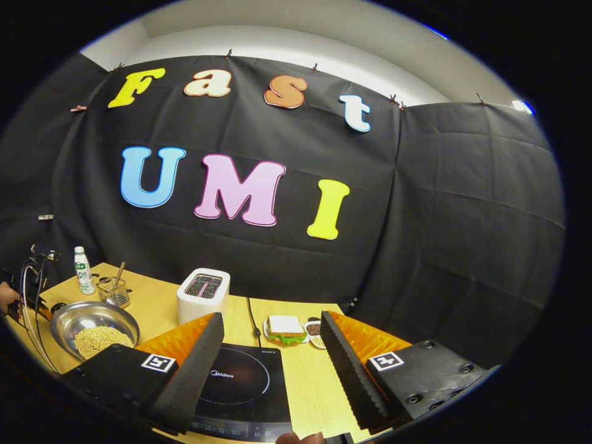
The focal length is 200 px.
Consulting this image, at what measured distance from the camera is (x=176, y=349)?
2.79 inches

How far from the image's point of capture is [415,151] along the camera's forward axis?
927mm

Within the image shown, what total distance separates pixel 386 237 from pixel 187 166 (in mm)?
1070

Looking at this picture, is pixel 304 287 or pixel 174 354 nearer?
pixel 174 354

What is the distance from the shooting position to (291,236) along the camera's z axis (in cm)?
90.6

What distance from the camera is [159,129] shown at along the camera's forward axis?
670mm

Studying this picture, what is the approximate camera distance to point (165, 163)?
2.325 ft

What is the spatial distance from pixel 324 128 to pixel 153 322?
1.159 meters

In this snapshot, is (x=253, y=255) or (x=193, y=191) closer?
(x=193, y=191)

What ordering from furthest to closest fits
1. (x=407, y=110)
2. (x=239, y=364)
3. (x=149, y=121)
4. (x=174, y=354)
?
(x=407, y=110), (x=149, y=121), (x=239, y=364), (x=174, y=354)

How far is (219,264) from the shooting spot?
83.6 centimetres

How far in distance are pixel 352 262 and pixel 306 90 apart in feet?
3.536

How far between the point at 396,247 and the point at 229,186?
0.896 m

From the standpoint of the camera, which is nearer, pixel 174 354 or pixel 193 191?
pixel 174 354

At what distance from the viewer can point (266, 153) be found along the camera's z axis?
0.838 metres

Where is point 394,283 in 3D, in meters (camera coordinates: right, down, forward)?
(0.528, 0.357, 0.901)

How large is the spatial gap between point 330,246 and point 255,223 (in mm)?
386

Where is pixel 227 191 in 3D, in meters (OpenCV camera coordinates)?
(-0.291, -0.151, 0.814)

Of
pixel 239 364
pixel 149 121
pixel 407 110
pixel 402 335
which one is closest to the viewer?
pixel 239 364

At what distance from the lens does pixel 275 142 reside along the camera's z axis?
0.844 metres

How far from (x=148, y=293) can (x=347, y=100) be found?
1451 mm

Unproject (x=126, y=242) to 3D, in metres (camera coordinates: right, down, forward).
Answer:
(-0.787, 0.103, 0.676)

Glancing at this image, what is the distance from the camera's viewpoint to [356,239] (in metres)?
0.994
